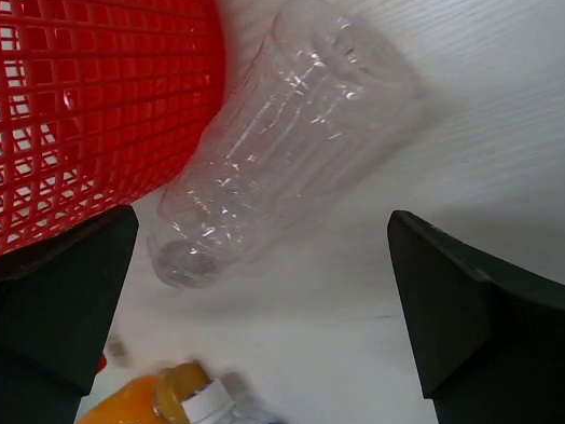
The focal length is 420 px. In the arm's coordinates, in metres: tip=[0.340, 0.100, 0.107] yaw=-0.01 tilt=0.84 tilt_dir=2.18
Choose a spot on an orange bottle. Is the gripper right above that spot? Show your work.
Orange bottle: pixel (148, 402)
Where the gripper would land: (361, 173)
Error right in the picture: about -0.150 m
Error up in the picture: about -0.197 m
Picture right, in the arm's axes = (cos(yaw), sin(yaw)) = (cos(-0.01), sin(-0.01)) = (1.000, -0.010)
Picture up, in the arm's axes = (-sin(yaw), cos(yaw)) = (0.010, 1.000)
Move = error right * picture right + error up * picture up = -0.150 * (1.000, -0.010) + (-0.197) * (0.010, 1.000) = (-0.152, -0.196) m
New position = tip + move = (0.340, 0.100) + (-0.152, -0.196) = (0.188, -0.096) m
Length of the move = sqrt((-0.152)^2 + (-0.196)^2) = 0.248 m
Lined up (within 0.02 m)? 0.248 >= 0.02, so no
